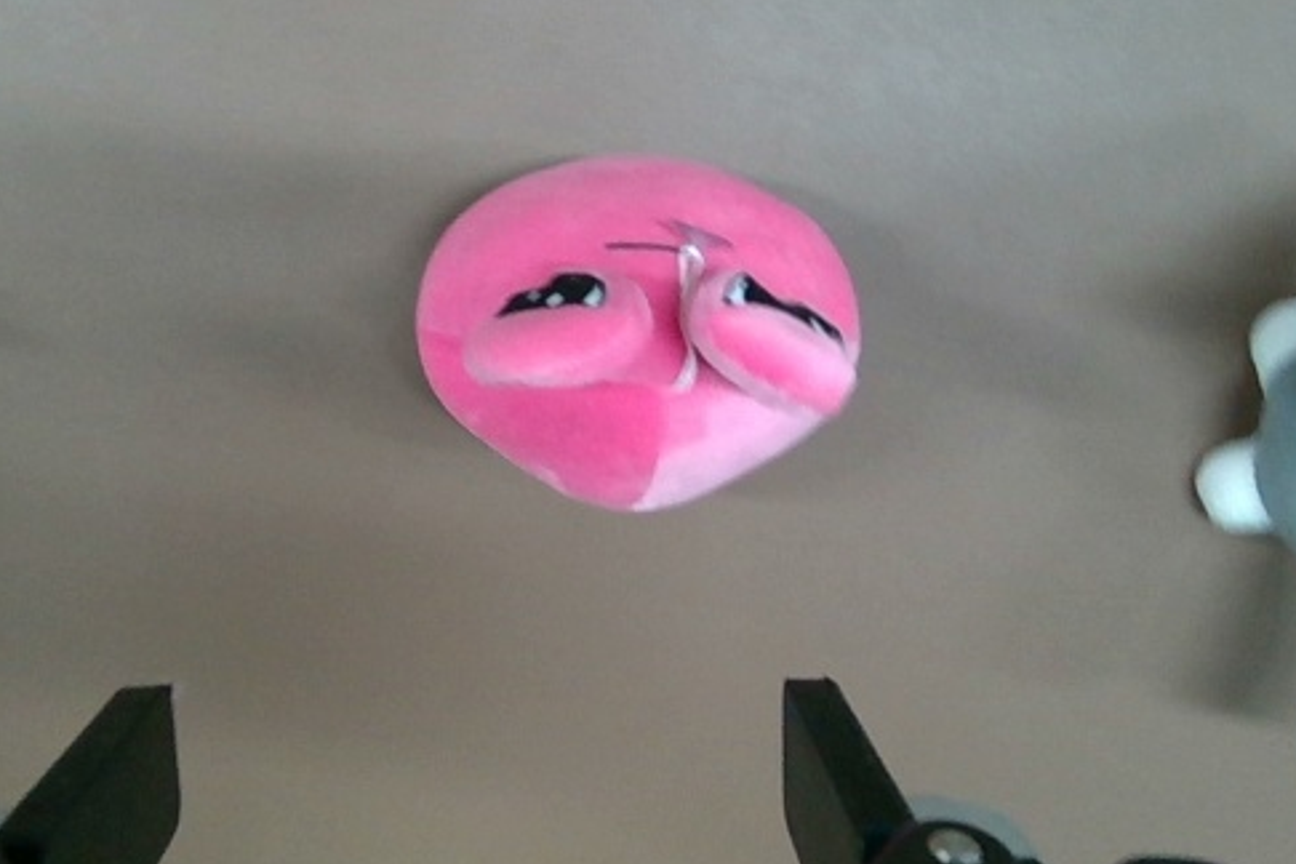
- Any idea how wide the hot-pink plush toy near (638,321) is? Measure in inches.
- 6.7 inches
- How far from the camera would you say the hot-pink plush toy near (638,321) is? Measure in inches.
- 13.0 inches
